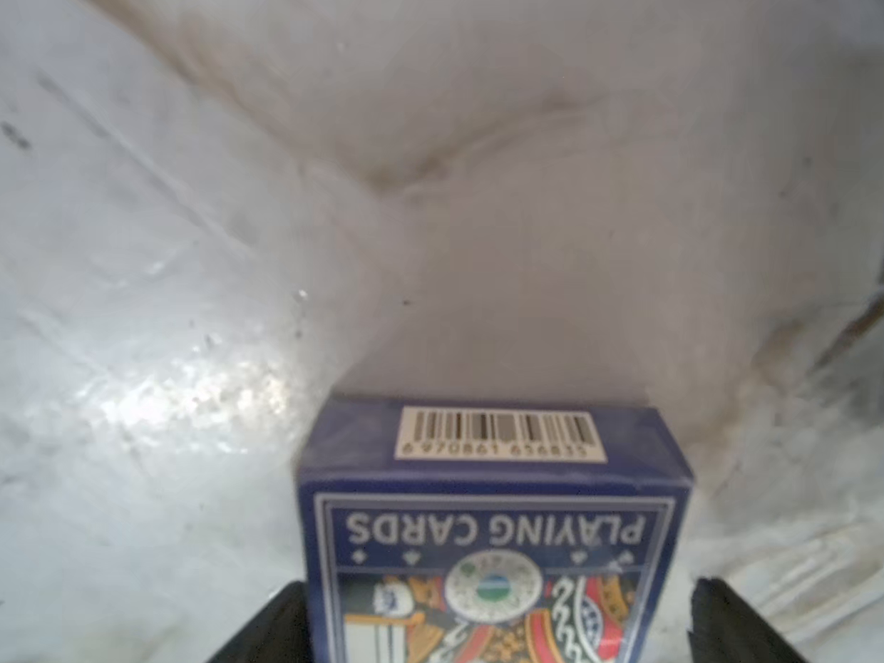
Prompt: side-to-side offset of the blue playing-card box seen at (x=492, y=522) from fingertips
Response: Left: 3 mm.

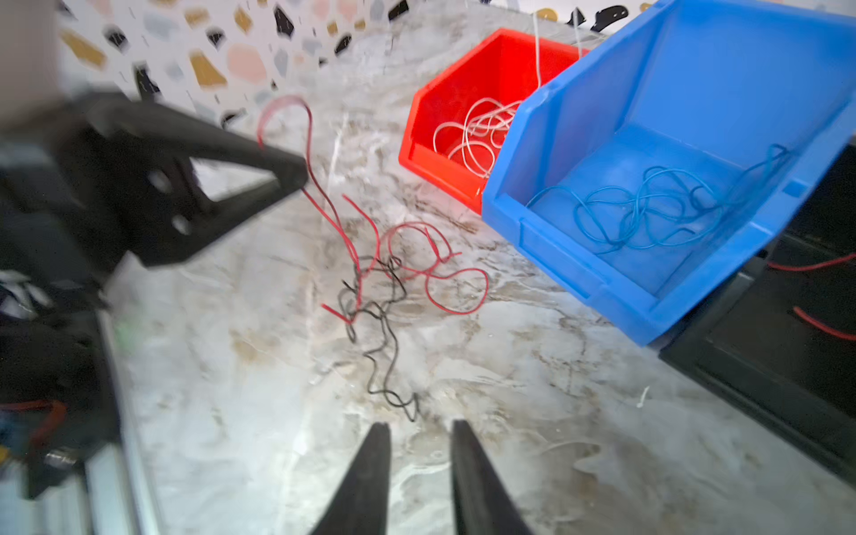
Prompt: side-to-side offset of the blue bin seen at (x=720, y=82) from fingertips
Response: Right: 264 mm.

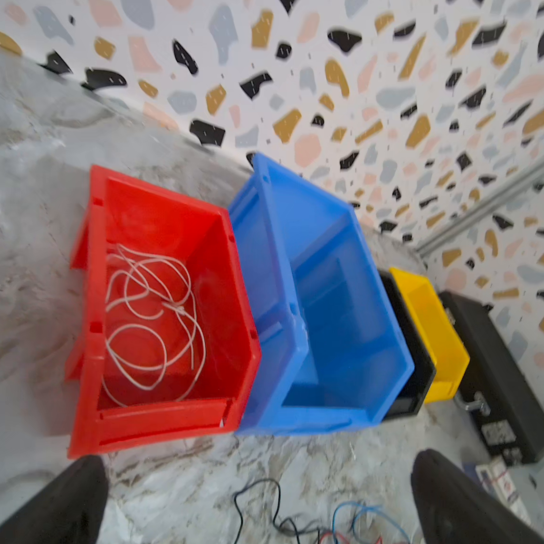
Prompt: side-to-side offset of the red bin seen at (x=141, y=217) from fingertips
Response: Left: 101 mm.

